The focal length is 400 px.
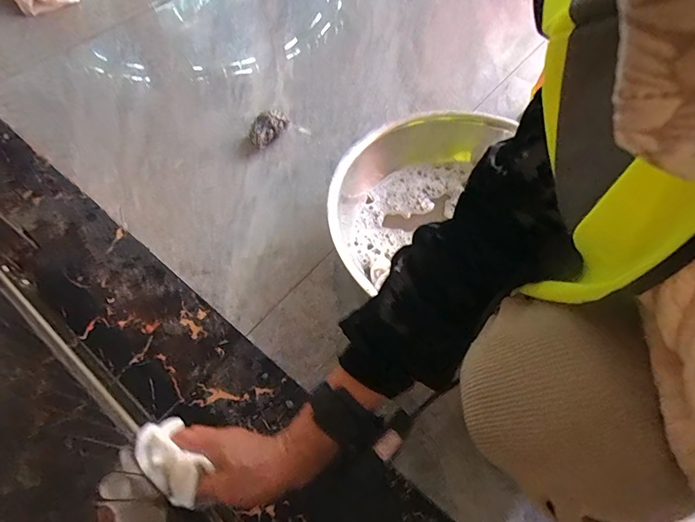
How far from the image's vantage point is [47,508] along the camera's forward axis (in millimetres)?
509

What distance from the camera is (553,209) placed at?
23.2 cm

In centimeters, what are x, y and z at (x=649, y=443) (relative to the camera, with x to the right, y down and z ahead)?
(15.5, 9.3, 20.4)

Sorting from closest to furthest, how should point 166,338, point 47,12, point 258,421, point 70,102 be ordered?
point 258,421 < point 166,338 < point 70,102 < point 47,12

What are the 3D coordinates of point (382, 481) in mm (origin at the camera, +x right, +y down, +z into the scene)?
(42, 265, 480)

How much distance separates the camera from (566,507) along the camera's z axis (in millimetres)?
234

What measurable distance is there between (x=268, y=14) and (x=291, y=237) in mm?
665

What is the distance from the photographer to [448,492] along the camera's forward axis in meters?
0.477

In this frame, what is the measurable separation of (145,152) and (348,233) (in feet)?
1.426

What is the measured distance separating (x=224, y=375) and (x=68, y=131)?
1.984ft

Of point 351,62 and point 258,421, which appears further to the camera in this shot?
point 351,62

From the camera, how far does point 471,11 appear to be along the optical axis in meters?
1.045

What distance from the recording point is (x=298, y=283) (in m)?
0.622

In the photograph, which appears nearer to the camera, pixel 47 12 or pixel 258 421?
pixel 258 421

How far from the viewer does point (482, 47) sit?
939 millimetres

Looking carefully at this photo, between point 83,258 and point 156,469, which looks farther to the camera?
point 83,258

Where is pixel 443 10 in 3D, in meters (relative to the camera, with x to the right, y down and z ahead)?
(0.251, -0.653, 1.042)

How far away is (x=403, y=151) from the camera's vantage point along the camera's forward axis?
602mm

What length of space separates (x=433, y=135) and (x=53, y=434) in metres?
0.686

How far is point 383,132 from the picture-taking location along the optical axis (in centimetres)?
63.6

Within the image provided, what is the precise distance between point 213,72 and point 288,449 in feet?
2.793

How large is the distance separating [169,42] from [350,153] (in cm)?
64.4

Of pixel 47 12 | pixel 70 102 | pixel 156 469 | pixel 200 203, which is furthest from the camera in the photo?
pixel 47 12
